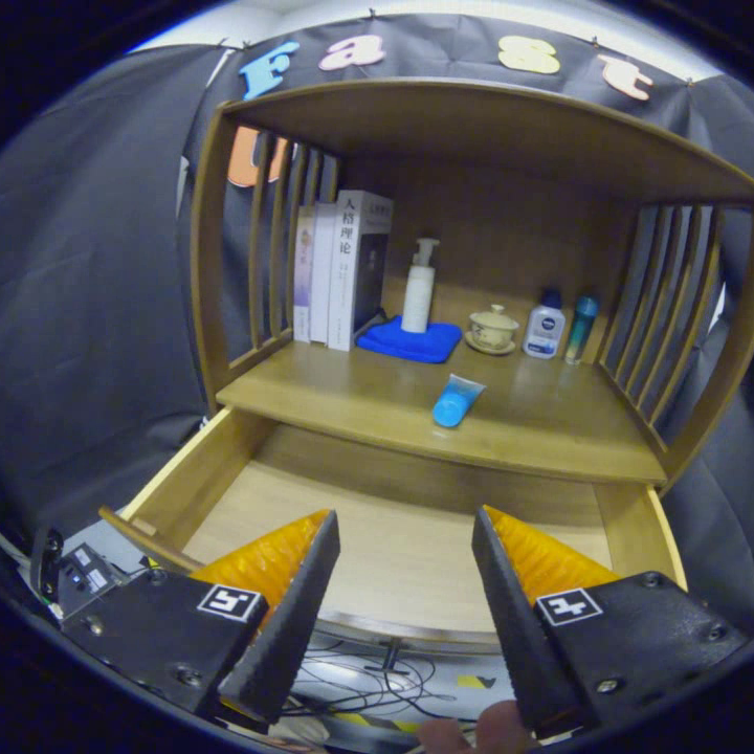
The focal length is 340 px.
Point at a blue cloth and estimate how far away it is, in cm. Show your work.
Position in the image: (419, 347)
Opposite edges: (363, 333), (456, 345)
Size in pixels = sqrt((456 - 363)^2 + (345 - 333)^2) = 94 px
True size: about 14.2 cm
Depth = focal length * true size / size in pixels = 340 * 14.2 / 94 = 51.4 cm
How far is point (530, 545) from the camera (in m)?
0.107
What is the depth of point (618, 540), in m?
0.298
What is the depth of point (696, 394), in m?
0.742
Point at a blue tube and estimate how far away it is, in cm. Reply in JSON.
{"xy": [461, 394], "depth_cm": 35.8}
